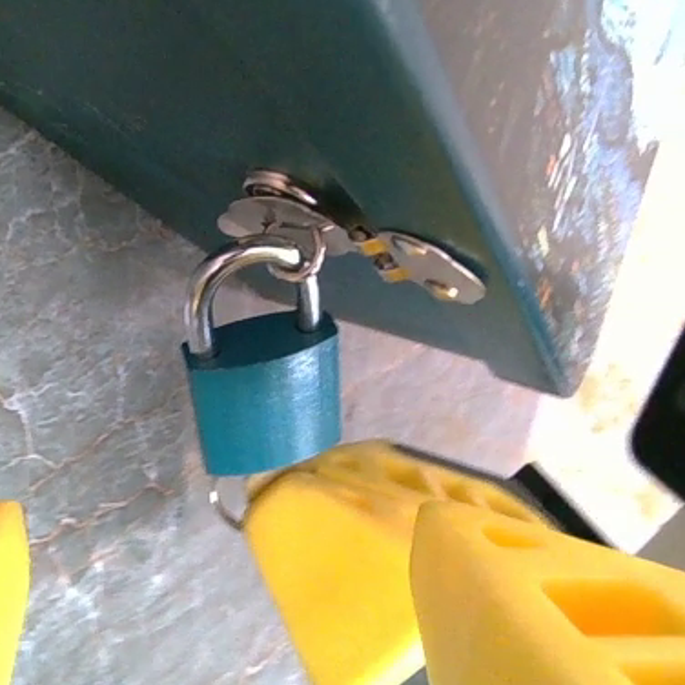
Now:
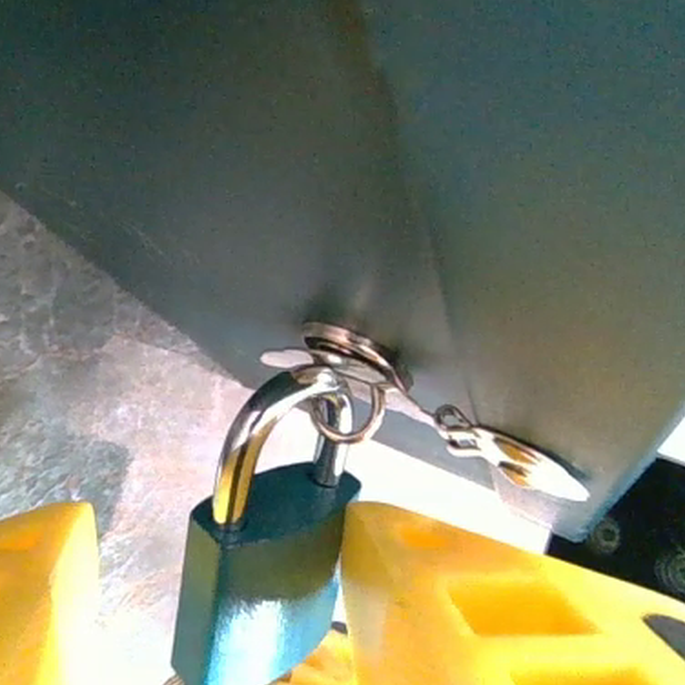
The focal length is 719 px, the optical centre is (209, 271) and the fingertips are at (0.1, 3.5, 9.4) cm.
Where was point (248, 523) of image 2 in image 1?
[221, 352]
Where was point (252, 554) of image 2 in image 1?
[229, 377]
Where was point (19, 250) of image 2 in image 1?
[46, 153]
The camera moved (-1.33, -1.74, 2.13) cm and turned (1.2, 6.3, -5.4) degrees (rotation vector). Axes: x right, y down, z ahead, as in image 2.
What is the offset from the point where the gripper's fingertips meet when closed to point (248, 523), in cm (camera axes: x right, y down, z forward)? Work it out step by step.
In image 1: (221, 352)
Lens distortion: small
Without the rotation = (221, 352) rotated by (-1.2, -6.3, 5.4) degrees = (133, 365)
Disparity in y = 365 - 523 = -158 px
Pixels from centre = 365 - 271 = 94 px
Depth = (focal length * move down - pixels from centre * move ahead) / disparity = (719 * (-1.74) - 94 * 2.13) / (-158) = (-1251.06 - 200.22) / (-158) = -1451.28 / (-158) = 9.2 cm
Right of the camera = (x - centre x) * depth / focal length = (248 - 209) * 9.2 / 719 = 0.5 cm
Down from the camera = (y - centre y) * depth / focal length = (523 - 271) * 9.2 / 719 = 3.2 cm
Offset = (right, down, depth) - fingertips = (0.5, 3.2, 9.2) - (0.1, 3.5, 9.4) = (0.4, -0.3, -0.2) cm
Would closing now pinch that exact spot? yes
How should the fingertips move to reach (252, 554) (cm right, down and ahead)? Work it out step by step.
In image 1: (229, 377)
Lens distortion: small
Without the rotation = (229, 377) rotated by (-1.2, -6.3, 5.4) degrees = (139, 391)
Disparity in y = 391 - 554 = -163 px
Pixels from centre = 391 - 271 = 120 px
Depth = (focal length * move down - pixels from centre * move ahead) / disparity = (719 * (-1.74) - 120 * 2.13) / (-163) = (-1251.06 - 255.6) / (-163) = -1506.66 / (-163) = 9.2 cm
Right of the camera = (x - centre x) * depth / focal length = (252 - 209) * 9.2 / 719 = 0.6 cm
Down from the camera = (y - centre y) * depth / focal length = (554 - 271) * 9.2 / 719 = 3.6 cm
Offset = (right, down, depth) - fingertips = (0.6, 3.6, 9.2) - (0.1, 3.5, 9.4) = (0.5, 0.1, -0.2) cm
Would closing now pinch that exact spot? yes
